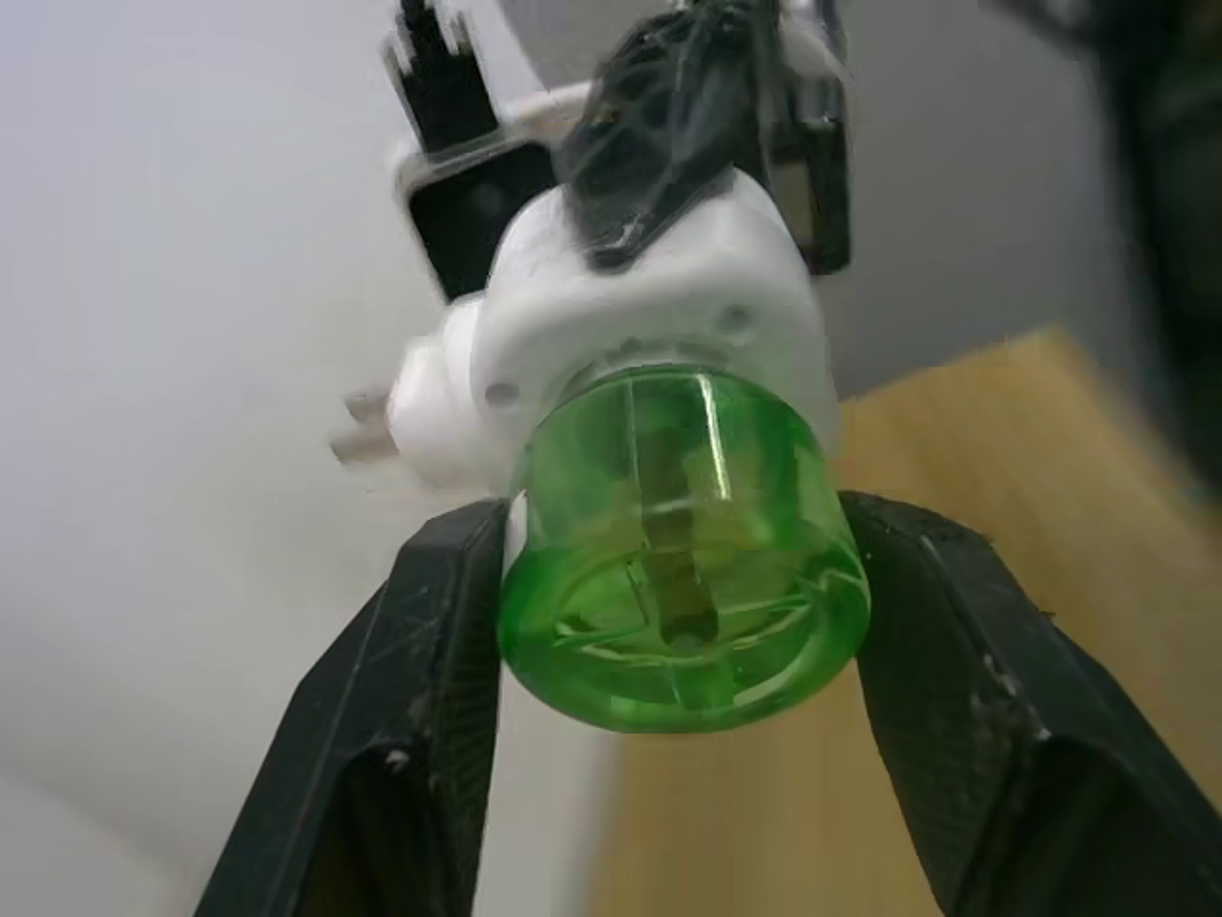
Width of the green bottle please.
roughly 35 mm
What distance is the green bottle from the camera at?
roughly 79 mm
